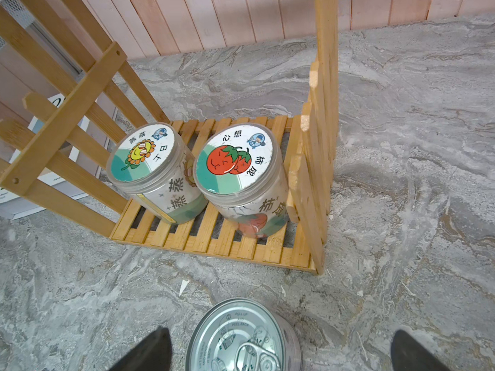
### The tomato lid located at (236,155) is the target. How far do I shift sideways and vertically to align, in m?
Left by 0.043 m and up by 0.030 m

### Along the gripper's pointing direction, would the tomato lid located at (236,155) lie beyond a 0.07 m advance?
Yes

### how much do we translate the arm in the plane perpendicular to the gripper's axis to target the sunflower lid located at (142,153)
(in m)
Left by 0.149 m and up by 0.024 m

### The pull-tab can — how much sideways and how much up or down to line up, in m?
Left by 0.027 m and down by 0.076 m

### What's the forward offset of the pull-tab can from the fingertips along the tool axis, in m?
0.045 m

